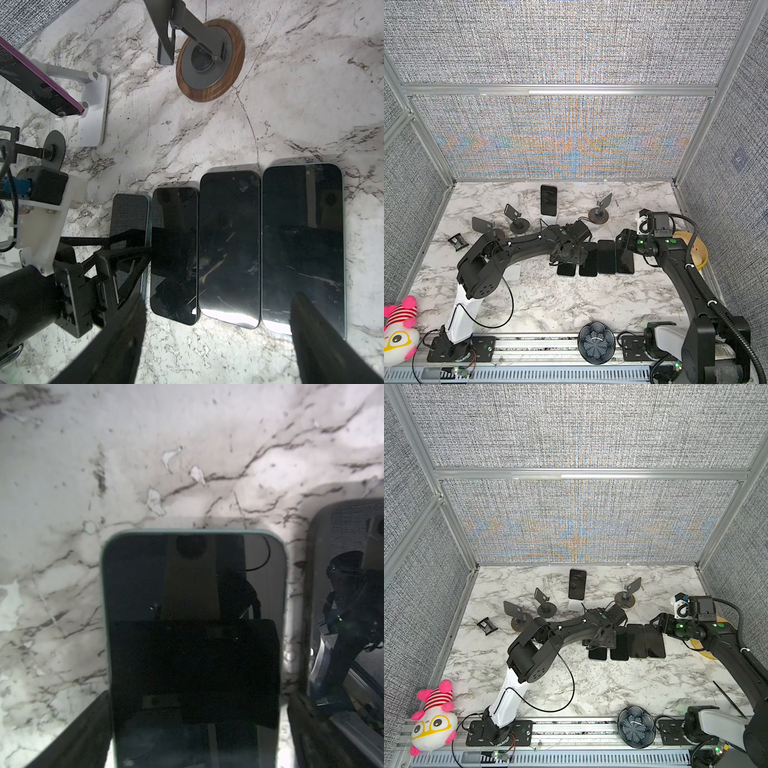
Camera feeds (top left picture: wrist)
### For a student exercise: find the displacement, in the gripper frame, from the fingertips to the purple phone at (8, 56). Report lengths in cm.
23.6 cm to the left, 10.0 cm up, 22.2 cm forward

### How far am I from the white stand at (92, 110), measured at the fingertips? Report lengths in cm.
36.8 cm

